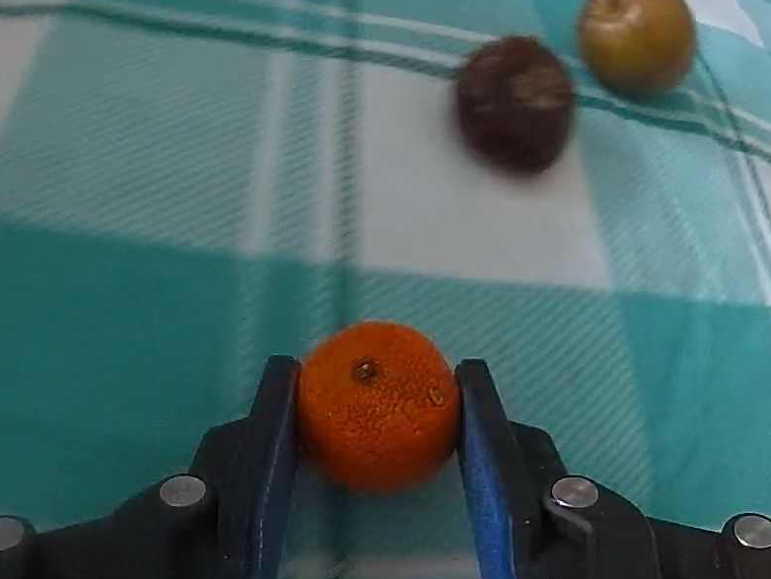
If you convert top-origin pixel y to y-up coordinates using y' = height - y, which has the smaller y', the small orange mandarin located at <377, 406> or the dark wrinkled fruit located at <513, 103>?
the small orange mandarin
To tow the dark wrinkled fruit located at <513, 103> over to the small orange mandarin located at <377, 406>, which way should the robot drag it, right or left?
left
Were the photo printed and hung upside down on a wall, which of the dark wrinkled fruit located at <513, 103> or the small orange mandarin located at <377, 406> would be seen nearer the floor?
the dark wrinkled fruit
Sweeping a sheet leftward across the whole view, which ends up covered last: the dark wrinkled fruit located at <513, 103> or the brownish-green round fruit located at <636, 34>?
the dark wrinkled fruit
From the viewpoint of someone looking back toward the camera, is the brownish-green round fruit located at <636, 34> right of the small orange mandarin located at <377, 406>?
no
